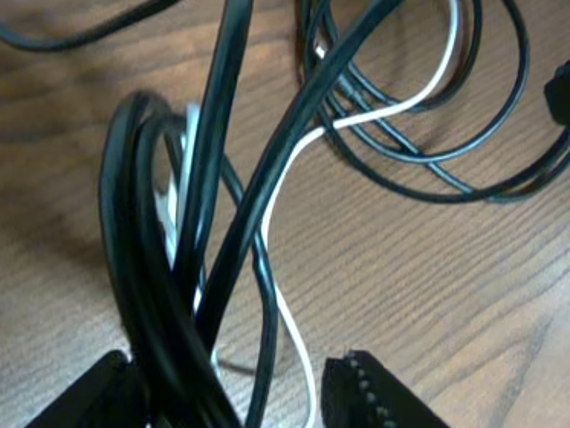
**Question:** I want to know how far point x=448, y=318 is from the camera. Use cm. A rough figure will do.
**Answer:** 25 centimetres.

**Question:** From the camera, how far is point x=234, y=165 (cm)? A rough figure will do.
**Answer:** 21 centimetres.

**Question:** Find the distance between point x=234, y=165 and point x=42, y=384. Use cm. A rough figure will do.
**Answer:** 11 centimetres.

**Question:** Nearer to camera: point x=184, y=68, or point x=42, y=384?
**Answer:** Point x=42, y=384.

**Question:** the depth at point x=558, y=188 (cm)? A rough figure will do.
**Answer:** 30 centimetres.

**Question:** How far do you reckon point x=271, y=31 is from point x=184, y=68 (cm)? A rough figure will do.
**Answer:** 5 centimetres.

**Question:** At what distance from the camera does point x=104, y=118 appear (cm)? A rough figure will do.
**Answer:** 19 centimetres.

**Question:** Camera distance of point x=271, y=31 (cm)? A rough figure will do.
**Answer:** 23 centimetres.

